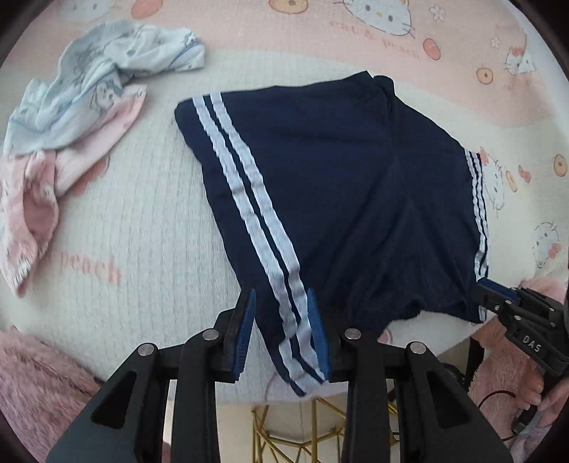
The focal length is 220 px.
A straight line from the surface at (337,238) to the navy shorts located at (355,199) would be 2.1 inches long.
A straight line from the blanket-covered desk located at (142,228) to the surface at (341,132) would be 10.2 inches long.
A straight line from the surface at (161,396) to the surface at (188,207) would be 7.1 inches long.
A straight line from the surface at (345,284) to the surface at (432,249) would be 5.8 inches long.
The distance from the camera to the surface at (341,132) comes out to 9.9 inches.
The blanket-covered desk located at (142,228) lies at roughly 7.6 inches from the camera.
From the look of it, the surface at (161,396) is 2.1 inches from the camera.
